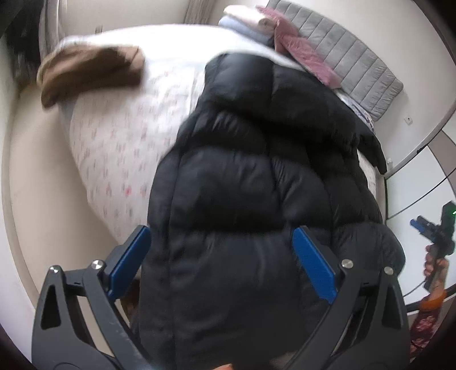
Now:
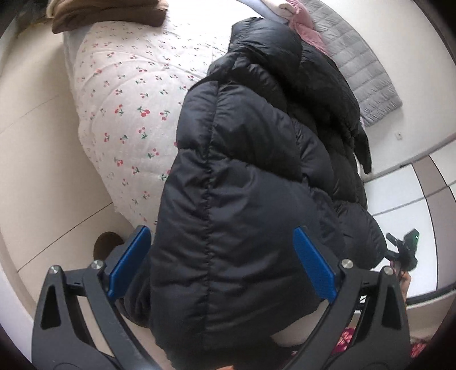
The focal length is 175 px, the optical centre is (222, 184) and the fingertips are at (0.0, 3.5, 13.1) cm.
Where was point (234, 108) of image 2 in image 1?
[190, 182]
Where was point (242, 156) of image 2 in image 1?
[204, 225]
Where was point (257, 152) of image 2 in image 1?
[219, 218]
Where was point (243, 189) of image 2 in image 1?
[195, 265]
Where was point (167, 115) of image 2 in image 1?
[146, 192]
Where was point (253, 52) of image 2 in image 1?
[217, 102]
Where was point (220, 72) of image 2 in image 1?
[181, 140]
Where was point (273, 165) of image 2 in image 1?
[242, 224]
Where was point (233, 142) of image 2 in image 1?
[190, 217]
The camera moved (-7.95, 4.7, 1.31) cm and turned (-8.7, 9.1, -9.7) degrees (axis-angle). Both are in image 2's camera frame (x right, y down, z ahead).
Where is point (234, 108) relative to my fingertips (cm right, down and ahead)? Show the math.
Match in image 1: (190, 182)
Lens distortion: small
Without the rotation = (190, 182) rotated by (8.7, -9.1, 9.7) degrees = (163, 146)
Parallax in x = 163 - 234 = -71 px
Pixels from centre = 163 - 222 = -59 px
Depth = (focal length * move right - pixels from centre * move ahead) / parallax = (175 * (-7.95) - (-59) * 1.31) / (-71) = (-1391.25 - (-77.29)) / (-71) = -1313.96 / (-71) = 18.5 cm
Right of the camera ≈ 1.4 cm
Down from the camera ≈ -8.6 cm
From the fingertips = (right, down, depth) - fingertips = (1.4, -8.6, 18.5) - (0.0, 3.5, 13.1) = (1.4, -12.1, 5.4) cm
Is that point where the fingertips would close? no
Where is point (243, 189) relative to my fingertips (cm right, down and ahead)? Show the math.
Match in image 1: (195, 265)
Lens distortion: small
Without the rotation = (195, 265) rotated by (8.7, -9.1, 9.7) degrees = (157, 230)
Parallax in x = 157 - 243 = -86 px
Pixels from centre = 157 - 222 = -65 px
Depth = (focal length * move right - pixels from centre * move ahead) / parallax = (175 * (-7.95) - (-65) * 1.31) / (-86) = (-1391.25 - (-85.15)) / (-86) = -1306.1 / (-86) = 15.2 cm
Right of the camera = (x - centre x) * depth / focal length = (243 - 222) * 15.2 / 175 = 1.8 cm
Down from the camera = (y - centre y) * depth / focal length = (189 - 184) * 15.2 / 175 = 0.4 cm
From the fingertips = (right, down, depth) - fingertips = (1.8, 0.4, 15.2) - (0.0, 3.5, 13.1) = (1.8, -3.1, 2.1) cm
Is that point where the fingertips would close? no
